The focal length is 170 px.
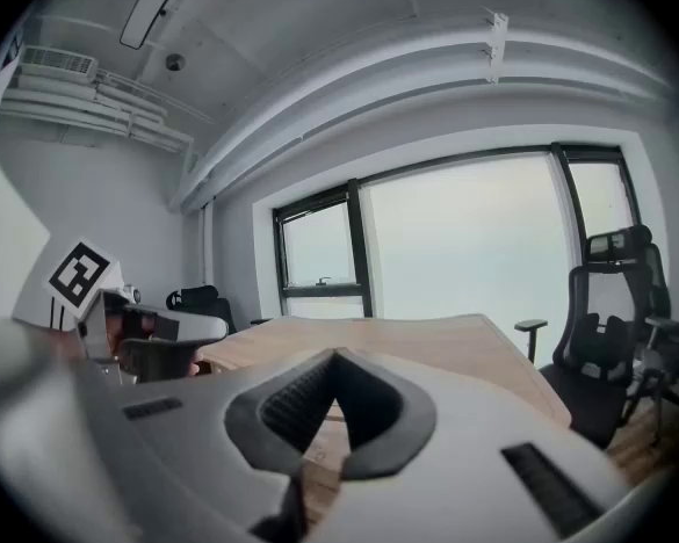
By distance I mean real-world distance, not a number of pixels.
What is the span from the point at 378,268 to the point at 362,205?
51.8 centimetres

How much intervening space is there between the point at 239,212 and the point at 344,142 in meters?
1.24

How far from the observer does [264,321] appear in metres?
1.33

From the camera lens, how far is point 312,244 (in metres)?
1.62

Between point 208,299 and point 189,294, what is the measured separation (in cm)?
18.6

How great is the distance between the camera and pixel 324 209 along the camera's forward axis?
59.26 inches

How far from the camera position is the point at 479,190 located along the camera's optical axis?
1002 millimetres

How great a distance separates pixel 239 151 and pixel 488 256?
2003 millimetres

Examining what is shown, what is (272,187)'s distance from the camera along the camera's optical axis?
1.38 metres

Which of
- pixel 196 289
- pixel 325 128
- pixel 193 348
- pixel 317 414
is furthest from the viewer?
pixel 196 289

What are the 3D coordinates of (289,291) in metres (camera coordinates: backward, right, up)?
(-1.700, -0.495, -0.206)

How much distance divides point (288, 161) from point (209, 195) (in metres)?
0.96

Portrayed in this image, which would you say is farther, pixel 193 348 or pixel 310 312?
pixel 310 312

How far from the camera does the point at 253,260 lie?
1503mm

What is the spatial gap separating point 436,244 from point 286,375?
1.35 metres

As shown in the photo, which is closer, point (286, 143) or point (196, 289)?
point (286, 143)

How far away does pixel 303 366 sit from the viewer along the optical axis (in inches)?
3.31

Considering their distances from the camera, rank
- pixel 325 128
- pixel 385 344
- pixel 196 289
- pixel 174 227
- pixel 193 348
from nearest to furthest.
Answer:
1. pixel 193 348
2. pixel 385 344
3. pixel 325 128
4. pixel 196 289
5. pixel 174 227

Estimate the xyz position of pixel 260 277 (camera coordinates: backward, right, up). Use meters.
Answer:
(-1.526, -0.726, -0.064)

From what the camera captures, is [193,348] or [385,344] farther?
[385,344]

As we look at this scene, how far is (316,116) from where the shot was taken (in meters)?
0.82

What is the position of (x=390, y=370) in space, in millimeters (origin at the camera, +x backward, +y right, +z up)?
(-78, 25, -48)

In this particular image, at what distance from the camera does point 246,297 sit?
5.161 feet
